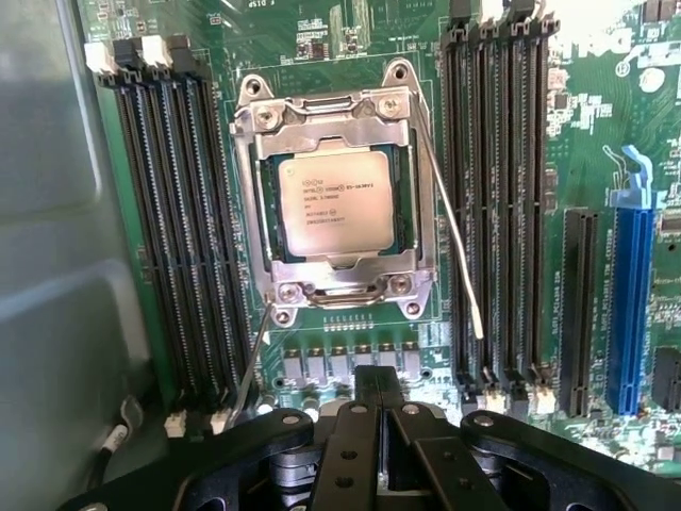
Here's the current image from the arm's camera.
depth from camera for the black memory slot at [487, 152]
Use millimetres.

158

